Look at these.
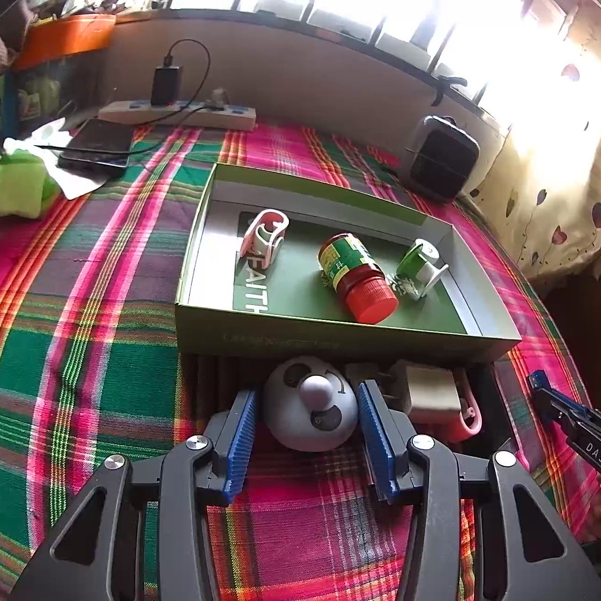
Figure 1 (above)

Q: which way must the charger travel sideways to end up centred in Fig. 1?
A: left
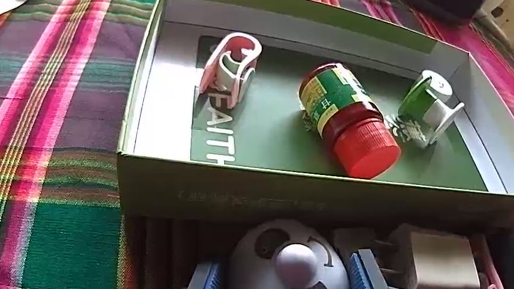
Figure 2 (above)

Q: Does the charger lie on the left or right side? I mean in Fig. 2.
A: right
